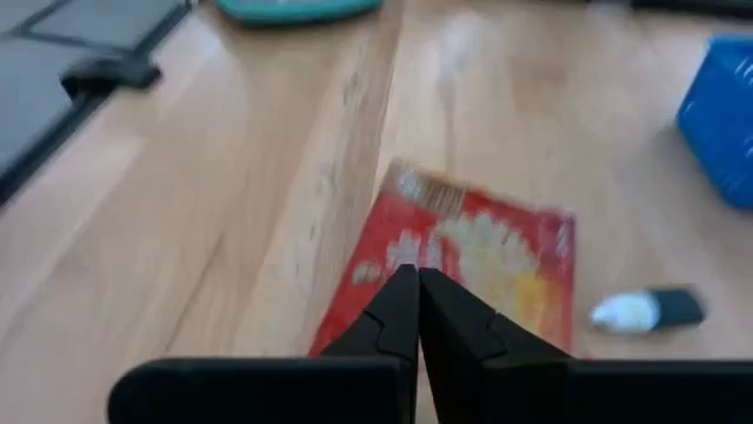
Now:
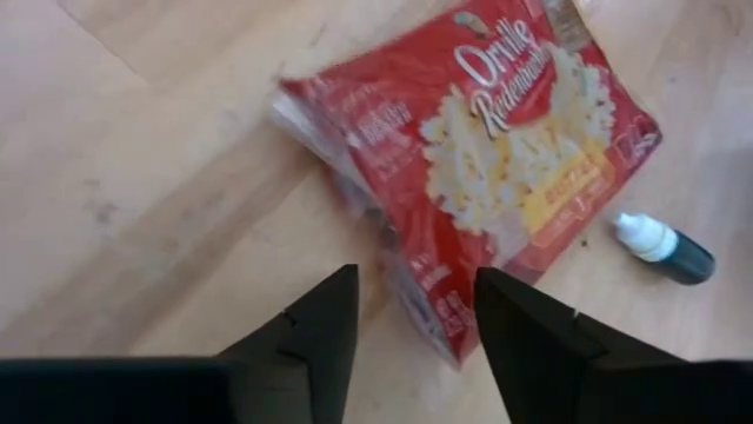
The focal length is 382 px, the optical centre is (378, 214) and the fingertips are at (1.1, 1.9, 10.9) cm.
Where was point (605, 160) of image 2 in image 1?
[542, 283]
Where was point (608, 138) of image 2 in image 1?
[531, 262]
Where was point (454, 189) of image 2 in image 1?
out of view
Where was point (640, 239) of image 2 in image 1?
[623, 322]
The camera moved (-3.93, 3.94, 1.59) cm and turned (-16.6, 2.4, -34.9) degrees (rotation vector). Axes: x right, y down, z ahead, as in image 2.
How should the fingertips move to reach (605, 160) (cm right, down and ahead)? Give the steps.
Match in image 1: (542, 283)
Lens distortion: small
With the camera's turn undone = (542, 283) rotated by (16.6, -2.4, 34.9) degrees = (485, 250)
Shift in x = 485 - 605 = -120 px
Pixels from centre = 485 - 378 = 107 px
Depth = (focal length · move right - pixels from centre · move ahead) / shift = (382 · (-3.93) - 107 · 1.59) / (-120) = (-1501.26 - 170.13) / (-120) = -1671.39 / (-120) = 13.9 cm
Right of the camera = (x - centre x) · depth / focal length = (605 - 378) · 13.9 / 382 = 8.3 cm
Down from the camera = (y - centre y) · depth / focal length = (160 - 214) · 13.9 / 382 = -2.0 cm
Offset = (right, down, depth) - fingertips = (8.3, -2.0, 13.9) - (1.1, 1.9, 10.9) = (7.2, -3.9, 3.0) cm
Would the fingertips close on that exact spot? no
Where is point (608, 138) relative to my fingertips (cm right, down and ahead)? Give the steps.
Match in image 1: (531, 262)
Lens distortion: small
With the camera's turn undone = (531, 262) rotated by (16.6, -2.4, 34.9) degrees = (489, 229)
Shift in x = 489 - 608 = -119 px
Pixels from centre = 489 - 378 = 111 px
Depth = (focal length · move right - pixels from centre · move ahead) / shift = (382 · (-3.93) - 111 · 1.59) / (-119) = (-1501.26 - 176.49) / (-119) = -1677.75 / (-119) = 14.1 cm
Right of the camera = (x - centre x) · depth / focal length = (608 - 378) · 14.1 / 382 = 8.5 cm
Down from the camera = (y - centre y) · depth / focal length = (138 - 214) · 14.1 / 382 = -2.8 cm
Offset = (right, down, depth) - fingertips = (8.5, -2.8, 14.1) - (1.1, 1.9, 10.9) = (7.4, -4.7, 3.2) cm
Would the fingertips close on that exact spot? no
